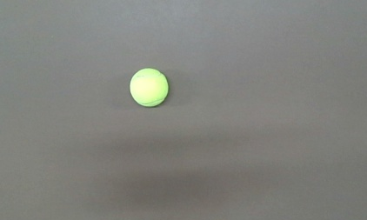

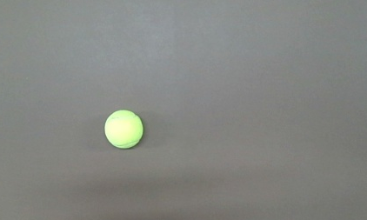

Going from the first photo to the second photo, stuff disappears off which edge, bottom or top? bottom
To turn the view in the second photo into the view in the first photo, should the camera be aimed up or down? down
